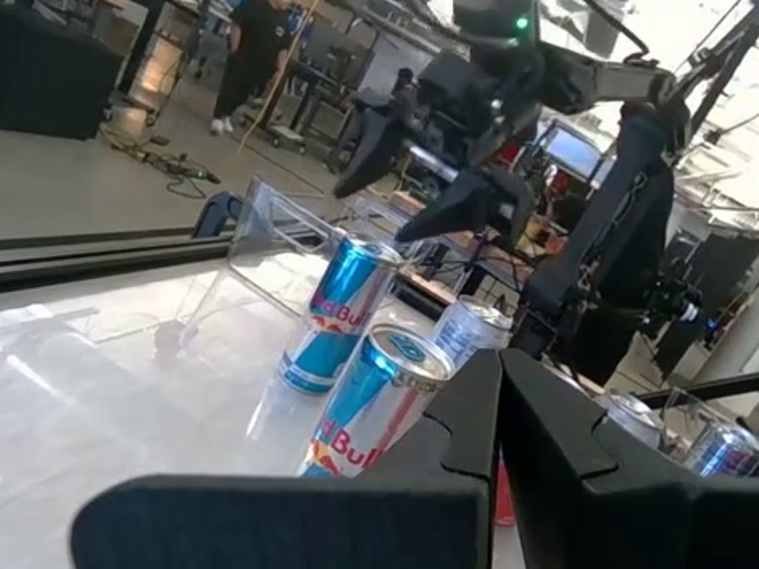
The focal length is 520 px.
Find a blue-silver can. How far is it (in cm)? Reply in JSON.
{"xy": [353, 286], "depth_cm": 42.7}
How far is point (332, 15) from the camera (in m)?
4.036
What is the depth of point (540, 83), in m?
0.461
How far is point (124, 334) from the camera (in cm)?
37.4
